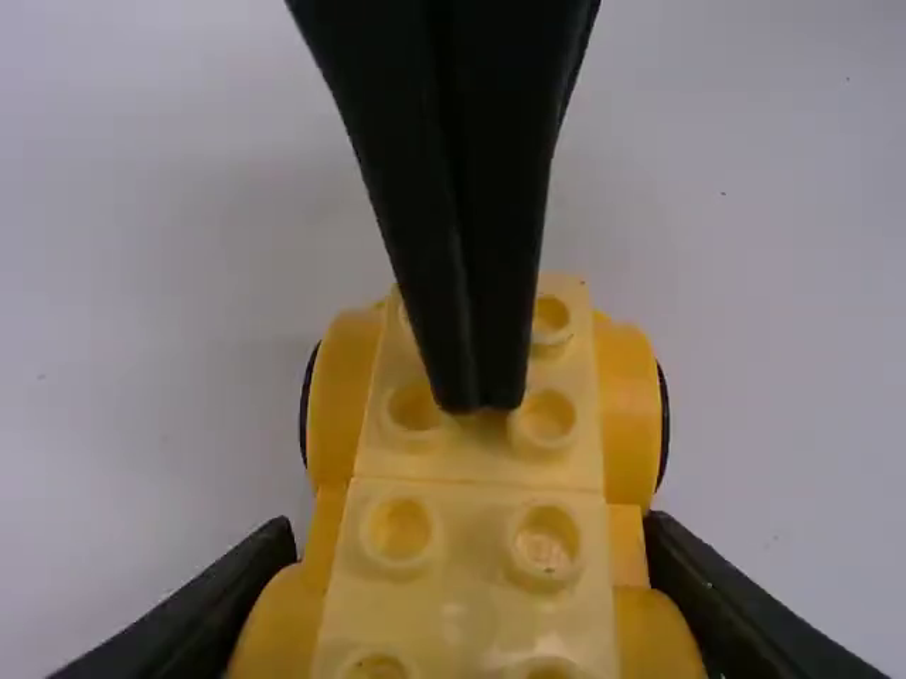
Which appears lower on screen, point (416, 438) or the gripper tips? the gripper tips
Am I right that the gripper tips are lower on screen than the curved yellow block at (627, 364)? yes
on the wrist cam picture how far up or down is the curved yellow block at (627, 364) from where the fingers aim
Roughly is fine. up by 3cm
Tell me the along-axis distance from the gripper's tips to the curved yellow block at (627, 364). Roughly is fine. about 1cm
